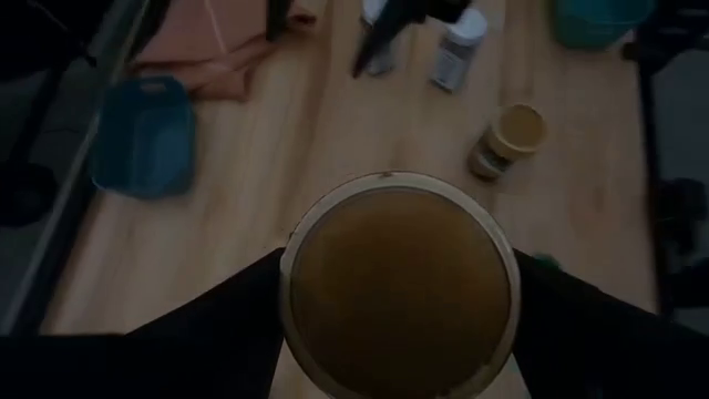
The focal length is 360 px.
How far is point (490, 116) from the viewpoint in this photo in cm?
49.9

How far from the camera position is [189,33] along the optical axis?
0.52m

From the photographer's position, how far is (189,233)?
0.46 metres

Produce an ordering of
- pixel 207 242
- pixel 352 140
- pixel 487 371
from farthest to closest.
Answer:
pixel 352 140 > pixel 207 242 > pixel 487 371

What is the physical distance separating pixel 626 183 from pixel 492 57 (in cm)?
25.3

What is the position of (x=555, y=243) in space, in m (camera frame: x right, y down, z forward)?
(0.250, 0.051, 0.448)

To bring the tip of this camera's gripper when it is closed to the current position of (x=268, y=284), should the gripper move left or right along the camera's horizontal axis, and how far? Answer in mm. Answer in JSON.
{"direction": "left", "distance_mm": 30}

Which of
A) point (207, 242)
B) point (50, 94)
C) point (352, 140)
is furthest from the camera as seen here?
point (50, 94)

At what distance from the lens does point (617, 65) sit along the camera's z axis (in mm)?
521

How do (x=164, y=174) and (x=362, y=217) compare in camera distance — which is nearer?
(x=362, y=217)

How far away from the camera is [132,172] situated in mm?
475

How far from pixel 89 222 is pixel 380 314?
51.2 cm

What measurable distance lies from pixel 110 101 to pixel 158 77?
0.07 meters

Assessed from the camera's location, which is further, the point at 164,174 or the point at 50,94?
the point at 50,94

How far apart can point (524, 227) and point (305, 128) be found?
318 mm

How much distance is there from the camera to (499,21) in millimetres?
546

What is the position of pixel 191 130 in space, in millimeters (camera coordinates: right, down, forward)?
(-216, -95, 466)

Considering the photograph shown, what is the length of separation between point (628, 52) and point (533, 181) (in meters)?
0.26

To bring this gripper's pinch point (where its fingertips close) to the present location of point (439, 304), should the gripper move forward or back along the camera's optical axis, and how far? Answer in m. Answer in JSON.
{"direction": "back", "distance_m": 0.021}

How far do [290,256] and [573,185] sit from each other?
48.5 centimetres

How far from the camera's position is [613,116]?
19.59 inches

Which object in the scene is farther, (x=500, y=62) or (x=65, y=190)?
(x=500, y=62)

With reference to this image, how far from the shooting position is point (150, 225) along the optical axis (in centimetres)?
45.9

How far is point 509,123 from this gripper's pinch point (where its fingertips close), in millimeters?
318

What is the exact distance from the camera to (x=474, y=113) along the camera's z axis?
1.643 feet

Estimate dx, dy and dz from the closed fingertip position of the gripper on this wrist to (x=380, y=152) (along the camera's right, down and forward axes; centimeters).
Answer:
(2.2, -8.7, 37.5)

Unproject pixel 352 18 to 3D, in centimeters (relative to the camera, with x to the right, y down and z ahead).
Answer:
(-0.6, -28.4, 54.9)
